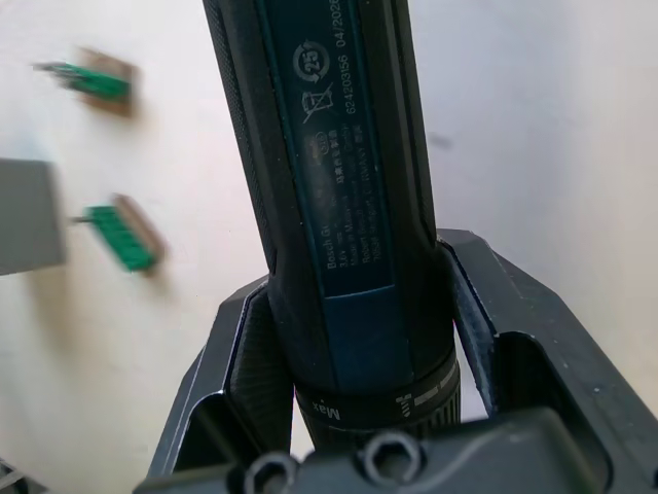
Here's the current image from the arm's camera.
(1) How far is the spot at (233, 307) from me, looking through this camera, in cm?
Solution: 7.8 cm
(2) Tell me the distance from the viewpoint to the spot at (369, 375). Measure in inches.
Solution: 2.9 in
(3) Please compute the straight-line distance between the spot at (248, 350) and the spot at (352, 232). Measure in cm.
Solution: 2.7 cm
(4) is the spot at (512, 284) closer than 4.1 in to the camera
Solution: Yes
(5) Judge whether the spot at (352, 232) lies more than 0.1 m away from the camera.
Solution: No
